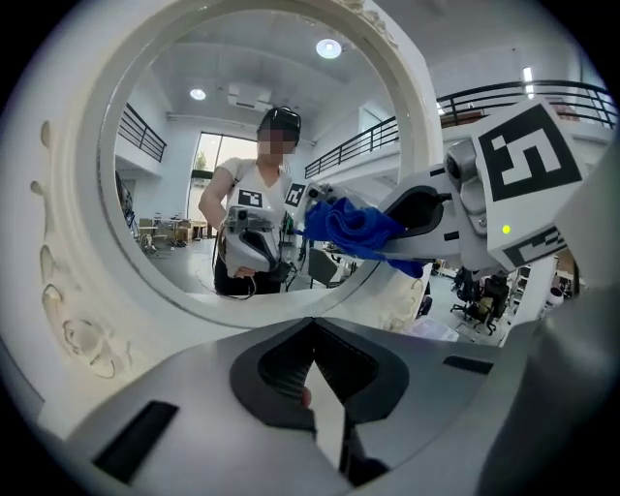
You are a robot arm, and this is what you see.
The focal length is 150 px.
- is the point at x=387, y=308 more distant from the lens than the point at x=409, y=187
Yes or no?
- Yes.
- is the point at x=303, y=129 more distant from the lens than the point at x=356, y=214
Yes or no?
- Yes.
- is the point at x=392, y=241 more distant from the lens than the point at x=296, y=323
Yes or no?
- Yes.
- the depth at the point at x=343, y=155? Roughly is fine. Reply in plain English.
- Estimated at 162 inches.
